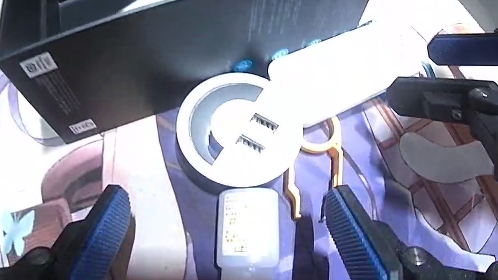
Question: Suppose someone rolled the white power bank directly at the round silver USB socket. Would it head toward the right or left of the photo?
Answer: left

Question: If the round silver USB socket were packed so it is in the same image column as the white power bank, would that mean pushing it left?
Answer: no

